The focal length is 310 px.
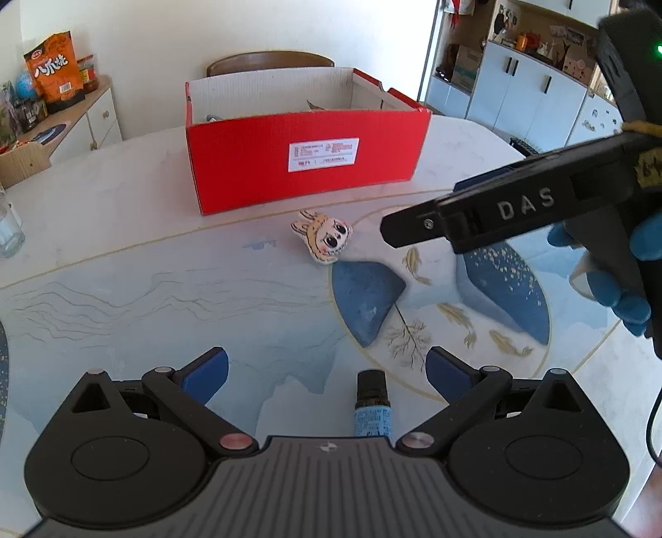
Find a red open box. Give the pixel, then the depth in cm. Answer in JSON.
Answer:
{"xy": [306, 165], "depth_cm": 32.0}

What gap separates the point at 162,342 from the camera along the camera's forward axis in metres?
0.22

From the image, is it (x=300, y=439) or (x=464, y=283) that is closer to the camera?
(x=300, y=439)

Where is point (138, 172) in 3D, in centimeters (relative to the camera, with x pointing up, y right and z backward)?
(15.1, -27.5, -37.5)

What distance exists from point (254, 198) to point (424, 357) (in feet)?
0.78

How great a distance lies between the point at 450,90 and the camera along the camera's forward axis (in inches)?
92.08

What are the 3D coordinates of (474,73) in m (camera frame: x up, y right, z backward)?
(1.731, 1.264, -2.009)

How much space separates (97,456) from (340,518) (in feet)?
0.17

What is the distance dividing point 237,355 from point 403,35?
1.35 metres

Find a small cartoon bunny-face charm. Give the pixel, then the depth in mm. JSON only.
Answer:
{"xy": [323, 239], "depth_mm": 276}

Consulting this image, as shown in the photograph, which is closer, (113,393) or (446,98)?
(113,393)

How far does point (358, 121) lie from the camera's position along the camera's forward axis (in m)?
0.29

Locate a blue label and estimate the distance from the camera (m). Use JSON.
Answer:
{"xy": [373, 421], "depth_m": 0.176}

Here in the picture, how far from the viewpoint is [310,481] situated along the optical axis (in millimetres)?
48

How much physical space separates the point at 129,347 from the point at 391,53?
1351 mm

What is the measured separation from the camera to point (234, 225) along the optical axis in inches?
12.37

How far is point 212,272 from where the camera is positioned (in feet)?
0.89

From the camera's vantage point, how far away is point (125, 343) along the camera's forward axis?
21.5cm

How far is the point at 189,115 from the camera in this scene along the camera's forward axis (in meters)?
0.27

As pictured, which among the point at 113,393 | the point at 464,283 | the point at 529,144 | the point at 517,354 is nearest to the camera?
the point at 113,393
